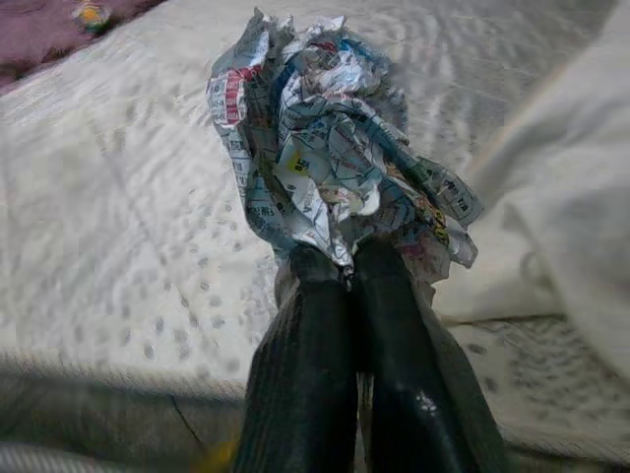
<question>How far from the surface at [146, 356] is the crumpled printed paper wad at [329, 164] (metres)? Tell me briefly.</question>
<answer>Close to 0.184 m.</answer>
<question>Depth of the surface at [559, 380] from the viewer (metres)? Tell me briefly.</question>
<answer>Looks like 0.193 m.</answer>
